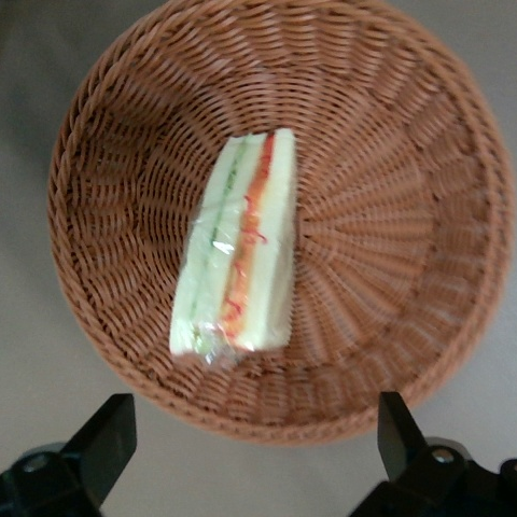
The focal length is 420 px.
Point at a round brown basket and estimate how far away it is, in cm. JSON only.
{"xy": [405, 218], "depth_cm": 30.3}
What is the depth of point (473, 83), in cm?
24.4
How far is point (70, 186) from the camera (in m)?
0.271
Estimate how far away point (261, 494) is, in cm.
36.6
